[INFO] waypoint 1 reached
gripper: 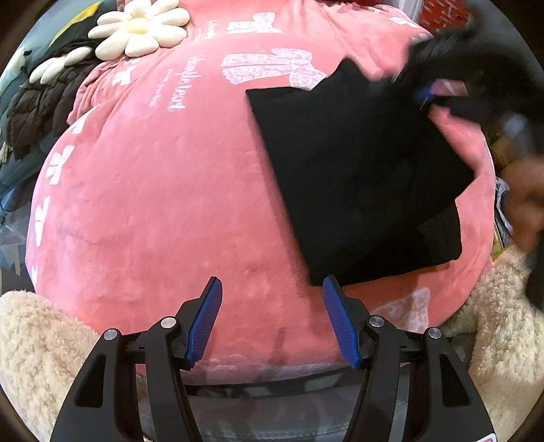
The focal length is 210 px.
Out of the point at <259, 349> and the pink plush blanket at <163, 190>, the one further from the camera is the pink plush blanket at <163, 190>.
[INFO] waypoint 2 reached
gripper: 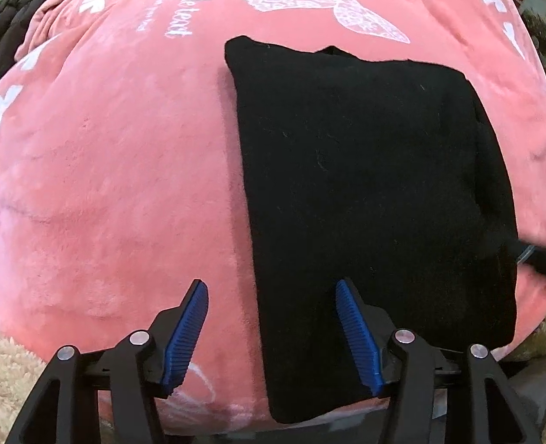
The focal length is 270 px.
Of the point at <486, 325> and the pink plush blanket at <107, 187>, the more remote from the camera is the pink plush blanket at <107, 187>.
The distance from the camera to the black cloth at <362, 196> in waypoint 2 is 14.4 centimetres.
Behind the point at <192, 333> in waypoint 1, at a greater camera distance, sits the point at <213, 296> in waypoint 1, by 3.1 centimetres.
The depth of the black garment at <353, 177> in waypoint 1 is 20.5 centimetres.
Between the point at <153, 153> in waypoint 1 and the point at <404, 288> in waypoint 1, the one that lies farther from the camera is the point at <153, 153> in waypoint 1.
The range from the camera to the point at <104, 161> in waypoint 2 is 17.0 centimetres.
